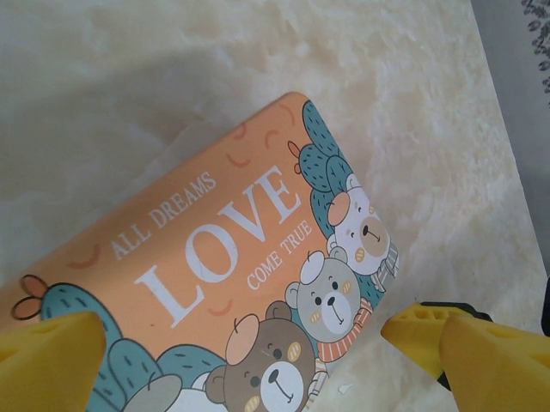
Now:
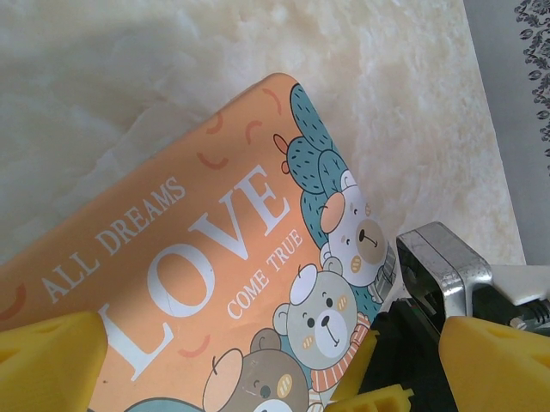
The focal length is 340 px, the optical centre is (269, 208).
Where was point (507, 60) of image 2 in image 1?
[526, 90]
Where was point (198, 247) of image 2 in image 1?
[224, 228]
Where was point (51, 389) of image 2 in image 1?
on the gripper
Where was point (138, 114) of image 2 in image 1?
[180, 130]
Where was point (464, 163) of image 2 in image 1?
[480, 187]
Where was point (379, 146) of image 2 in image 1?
[393, 166]
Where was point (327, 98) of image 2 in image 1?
[344, 121]
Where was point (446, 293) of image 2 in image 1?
moved
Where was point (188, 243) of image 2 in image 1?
[217, 224]
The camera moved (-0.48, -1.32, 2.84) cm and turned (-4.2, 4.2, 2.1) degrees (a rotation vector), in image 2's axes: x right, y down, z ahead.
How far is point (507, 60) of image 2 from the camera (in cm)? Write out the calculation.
Same point in image 1: (526, 90)
Lens distortion: small
With the camera's turn undone = (526, 90) rotated by (4.2, -4.2, -2.1) degrees = (491, 59)
Parallax in x = 491 - 507 = -16 px
Pixels from centre = 491 - 269 = 222 px
Depth = (focal length * move right - pixels from centre * move ahead) / parallax = (340 * (-0.48) - 222 * 2.84) / (-16) = (-163.2 - 630.48) / (-16) = -793.68 / (-16) = 49.6 cm
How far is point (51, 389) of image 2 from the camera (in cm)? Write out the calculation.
Same point in image 1: it moves with the camera, so can't triangulate
Estimated depth: about 7.3 cm
